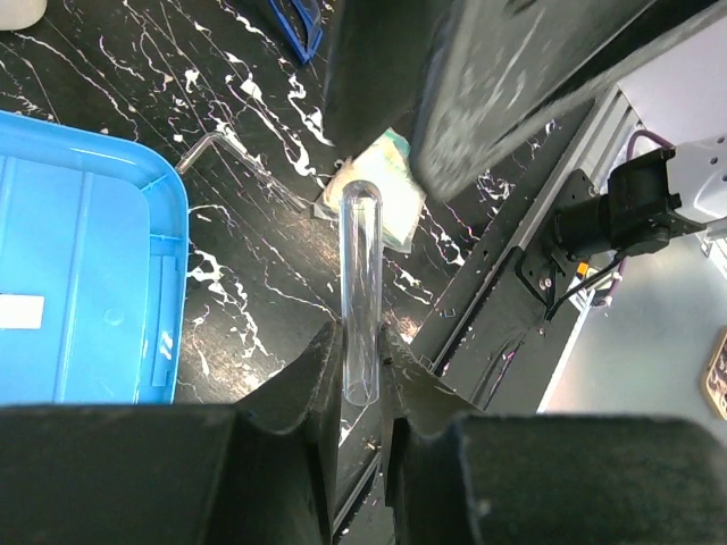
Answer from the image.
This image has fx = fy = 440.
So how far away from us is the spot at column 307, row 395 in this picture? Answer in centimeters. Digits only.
8.5

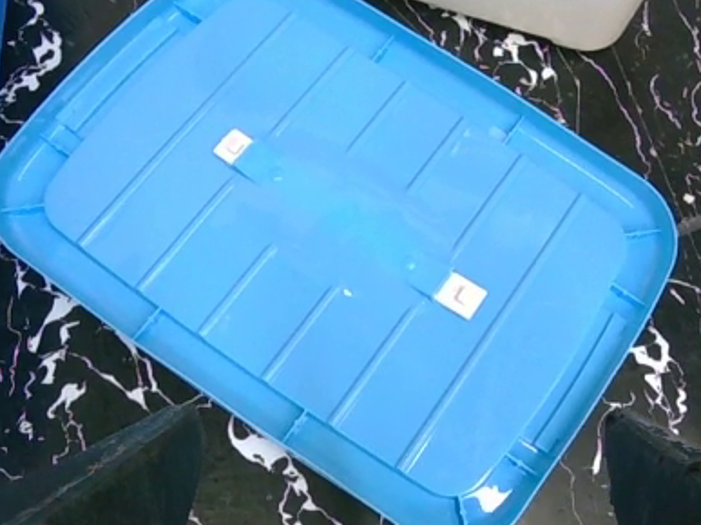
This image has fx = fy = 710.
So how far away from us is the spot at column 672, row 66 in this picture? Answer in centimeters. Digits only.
45.2

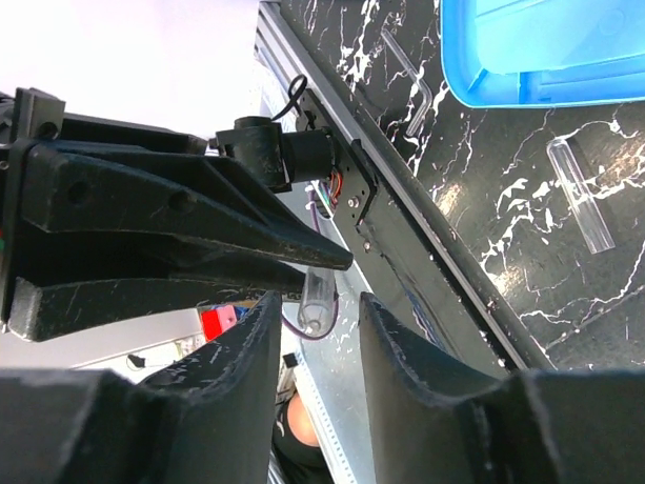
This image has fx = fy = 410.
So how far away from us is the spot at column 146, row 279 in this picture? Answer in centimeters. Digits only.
14.8

